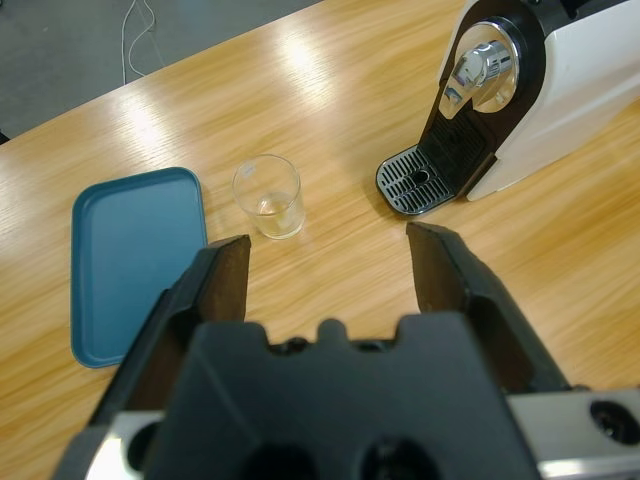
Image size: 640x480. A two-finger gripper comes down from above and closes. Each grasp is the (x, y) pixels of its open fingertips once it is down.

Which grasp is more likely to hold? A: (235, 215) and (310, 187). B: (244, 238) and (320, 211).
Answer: A

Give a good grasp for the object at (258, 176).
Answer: [[233, 209], [306, 177]]

